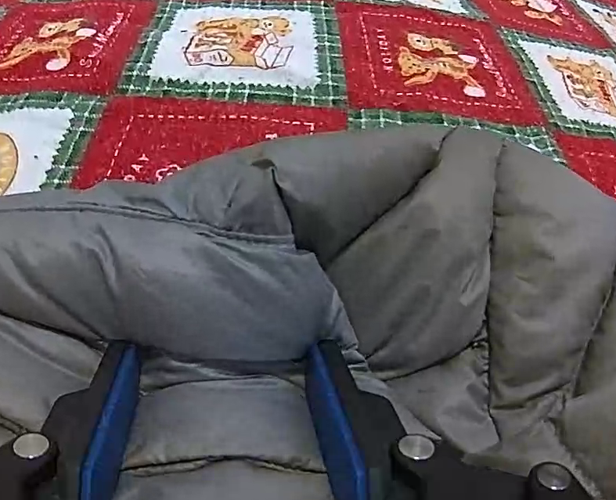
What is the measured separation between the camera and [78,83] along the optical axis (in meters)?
0.193

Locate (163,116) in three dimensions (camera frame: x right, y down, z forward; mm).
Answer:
(-58, -55, 184)

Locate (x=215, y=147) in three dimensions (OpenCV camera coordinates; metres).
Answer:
(-0.034, -0.039, 0.176)

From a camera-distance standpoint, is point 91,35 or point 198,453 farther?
point 91,35

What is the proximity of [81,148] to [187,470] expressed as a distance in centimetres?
13.6

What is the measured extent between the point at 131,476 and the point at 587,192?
0.467 feet

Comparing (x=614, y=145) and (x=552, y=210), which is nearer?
(x=552, y=210)

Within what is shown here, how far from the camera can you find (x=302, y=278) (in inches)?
4.36

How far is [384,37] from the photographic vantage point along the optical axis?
23.1 cm

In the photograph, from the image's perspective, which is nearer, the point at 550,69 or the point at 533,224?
the point at 533,224

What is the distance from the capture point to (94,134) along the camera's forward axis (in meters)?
0.176

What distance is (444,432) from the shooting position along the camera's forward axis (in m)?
0.110

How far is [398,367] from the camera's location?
11.9 cm

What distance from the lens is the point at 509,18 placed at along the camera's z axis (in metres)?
0.266

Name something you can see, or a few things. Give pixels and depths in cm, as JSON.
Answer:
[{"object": "jacket", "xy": [449, 239], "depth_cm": 11.6}]

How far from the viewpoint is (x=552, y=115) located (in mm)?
208

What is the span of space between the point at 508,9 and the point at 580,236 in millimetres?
229

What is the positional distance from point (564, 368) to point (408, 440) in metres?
0.064
